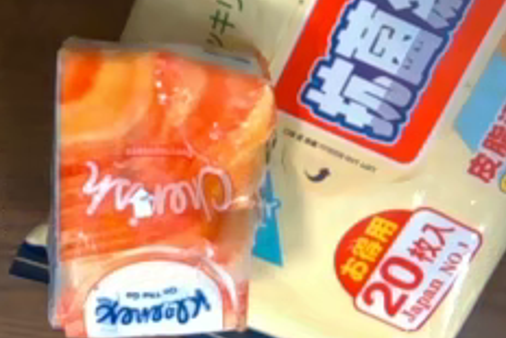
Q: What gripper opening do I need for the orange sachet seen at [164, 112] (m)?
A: 0.051 m
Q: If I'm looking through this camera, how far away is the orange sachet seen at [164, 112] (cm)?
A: 17.1 cm
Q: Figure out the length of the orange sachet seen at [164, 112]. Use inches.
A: 2.8 in
